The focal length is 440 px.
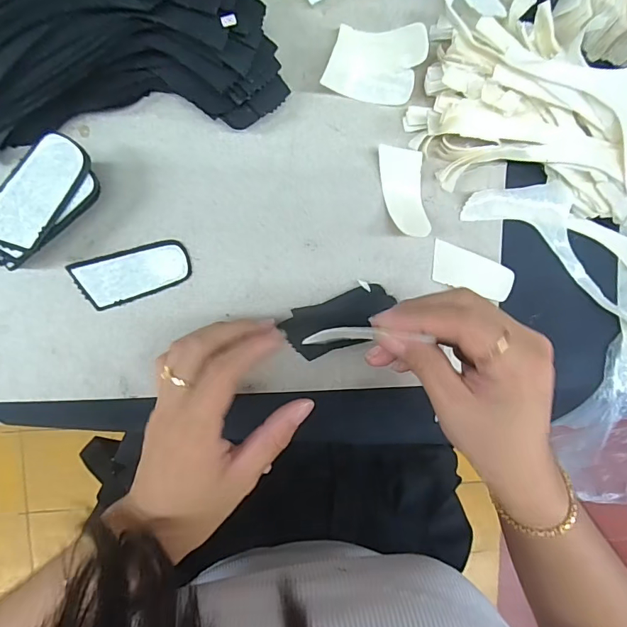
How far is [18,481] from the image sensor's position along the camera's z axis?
1.03 meters

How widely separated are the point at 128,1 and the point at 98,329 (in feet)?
0.62

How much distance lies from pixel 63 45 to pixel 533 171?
0.988ft

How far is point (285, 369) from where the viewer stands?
1.009ft

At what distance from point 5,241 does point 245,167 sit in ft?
0.48

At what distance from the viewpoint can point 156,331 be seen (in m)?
0.30

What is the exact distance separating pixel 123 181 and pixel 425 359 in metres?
0.22

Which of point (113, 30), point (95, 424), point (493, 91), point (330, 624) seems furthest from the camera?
point (95, 424)

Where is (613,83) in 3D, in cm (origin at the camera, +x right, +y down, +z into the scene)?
(18.6, -14.2, 27.1)

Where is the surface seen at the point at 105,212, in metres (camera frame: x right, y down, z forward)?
(-0.135, -0.065, 0.284)

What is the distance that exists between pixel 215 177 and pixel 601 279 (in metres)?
0.29

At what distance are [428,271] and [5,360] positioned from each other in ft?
0.96

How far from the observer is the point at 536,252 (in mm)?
323

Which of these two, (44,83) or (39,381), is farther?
(39,381)

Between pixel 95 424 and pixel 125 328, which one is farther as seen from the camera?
pixel 95 424

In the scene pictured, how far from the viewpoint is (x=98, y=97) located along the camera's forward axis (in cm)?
26.5

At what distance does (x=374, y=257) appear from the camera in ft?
1.01

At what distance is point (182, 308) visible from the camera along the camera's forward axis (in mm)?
296

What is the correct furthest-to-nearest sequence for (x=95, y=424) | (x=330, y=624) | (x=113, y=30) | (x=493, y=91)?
(x=95, y=424) > (x=493, y=91) > (x=113, y=30) > (x=330, y=624)

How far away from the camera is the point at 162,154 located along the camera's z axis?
28.4 centimetres

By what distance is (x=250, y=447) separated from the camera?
9.43 inches

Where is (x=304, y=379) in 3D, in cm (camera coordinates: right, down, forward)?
(-0.6, 4.7, 30.9)
